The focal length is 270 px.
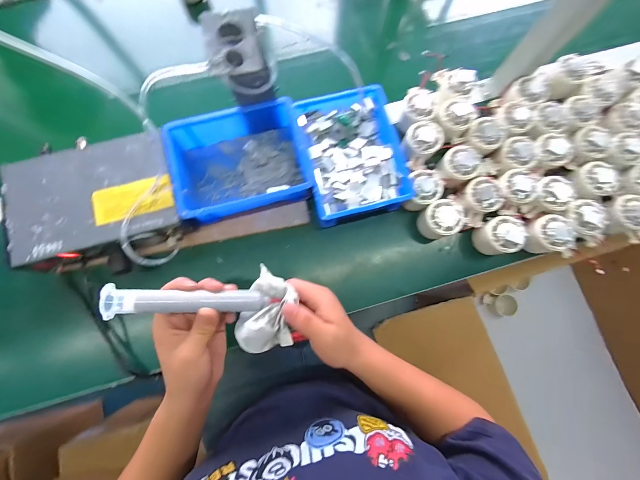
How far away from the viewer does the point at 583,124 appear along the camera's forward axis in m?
0.452

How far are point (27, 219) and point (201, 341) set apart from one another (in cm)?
31.8

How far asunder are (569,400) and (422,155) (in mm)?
987

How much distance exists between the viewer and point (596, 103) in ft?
1.494

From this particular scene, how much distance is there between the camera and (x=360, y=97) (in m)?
0.429

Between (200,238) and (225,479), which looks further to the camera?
(200,238)

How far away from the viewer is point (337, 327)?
307mm

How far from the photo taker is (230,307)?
0.325 m

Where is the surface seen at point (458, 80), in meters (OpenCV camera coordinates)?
(0.232, -0.267, 0.451)

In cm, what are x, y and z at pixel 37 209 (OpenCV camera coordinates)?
(-39.4, -4.3, 37.6)

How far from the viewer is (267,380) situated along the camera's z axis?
0.542 m

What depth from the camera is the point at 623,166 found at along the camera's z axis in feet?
1.461

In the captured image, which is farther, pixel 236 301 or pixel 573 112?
pixel 573 112

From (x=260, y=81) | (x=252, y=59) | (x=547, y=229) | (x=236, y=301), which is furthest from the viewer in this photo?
(x=547, y=229)

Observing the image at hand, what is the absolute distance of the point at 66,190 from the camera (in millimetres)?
381

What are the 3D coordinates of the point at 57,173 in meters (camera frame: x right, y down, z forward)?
(-0.373, -0.095, 0.383)

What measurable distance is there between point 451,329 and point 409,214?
0.229 m

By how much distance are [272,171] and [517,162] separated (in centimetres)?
39.8

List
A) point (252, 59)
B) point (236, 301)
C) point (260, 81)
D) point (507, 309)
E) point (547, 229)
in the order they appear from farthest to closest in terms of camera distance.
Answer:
point (507, 309), point (547, 229), point (260, 81), point (236, 301), point (252, 59)

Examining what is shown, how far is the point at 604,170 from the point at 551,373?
77.4cm

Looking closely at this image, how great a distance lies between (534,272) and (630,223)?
0.490 feet

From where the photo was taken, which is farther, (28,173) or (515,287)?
(515,287)

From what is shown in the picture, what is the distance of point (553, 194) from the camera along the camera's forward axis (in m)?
0.419
